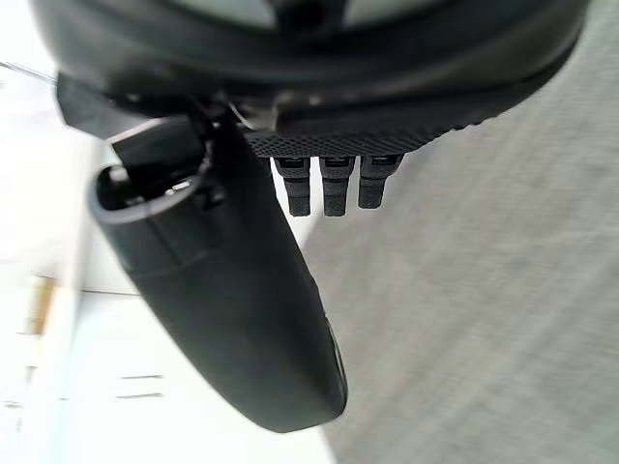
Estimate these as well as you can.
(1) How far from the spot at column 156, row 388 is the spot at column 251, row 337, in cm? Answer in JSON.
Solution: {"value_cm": 97.5}
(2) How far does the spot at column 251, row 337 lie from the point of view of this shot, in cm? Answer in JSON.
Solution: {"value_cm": 5.7}
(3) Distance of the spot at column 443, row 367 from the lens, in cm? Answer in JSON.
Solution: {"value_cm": 68.4}
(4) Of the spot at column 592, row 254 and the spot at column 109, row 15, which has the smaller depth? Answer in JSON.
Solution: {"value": "spot at column 109, row 15"}
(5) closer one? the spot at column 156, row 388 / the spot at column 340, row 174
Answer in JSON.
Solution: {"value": "spot at column 340, row 174"}
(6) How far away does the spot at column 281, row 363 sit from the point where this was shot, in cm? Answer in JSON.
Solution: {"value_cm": 6.2}
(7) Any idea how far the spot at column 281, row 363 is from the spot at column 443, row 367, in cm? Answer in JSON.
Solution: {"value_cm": 75.0}
